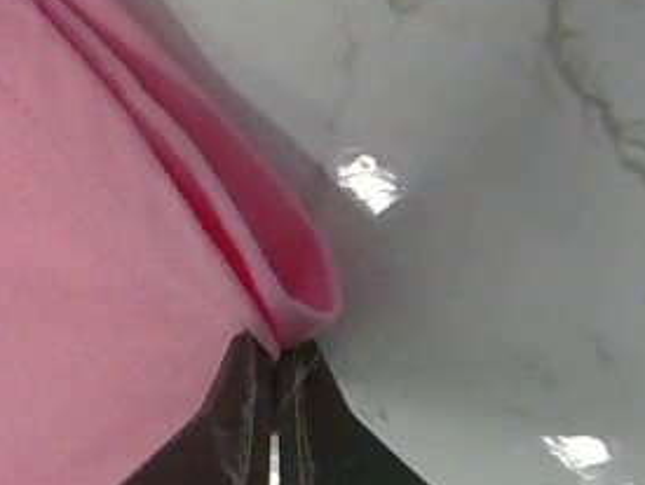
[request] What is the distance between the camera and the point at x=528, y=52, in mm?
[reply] 123 mm
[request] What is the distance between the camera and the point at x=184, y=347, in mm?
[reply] 155 mm
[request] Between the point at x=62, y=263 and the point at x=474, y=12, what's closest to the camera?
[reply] The point at x=474, y=12
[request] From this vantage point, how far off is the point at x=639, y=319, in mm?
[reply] 130 mm
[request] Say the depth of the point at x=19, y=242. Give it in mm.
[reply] 160 mm
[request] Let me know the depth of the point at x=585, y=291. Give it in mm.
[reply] 132 mm
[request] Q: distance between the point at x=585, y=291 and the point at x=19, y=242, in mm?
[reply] 95 mm
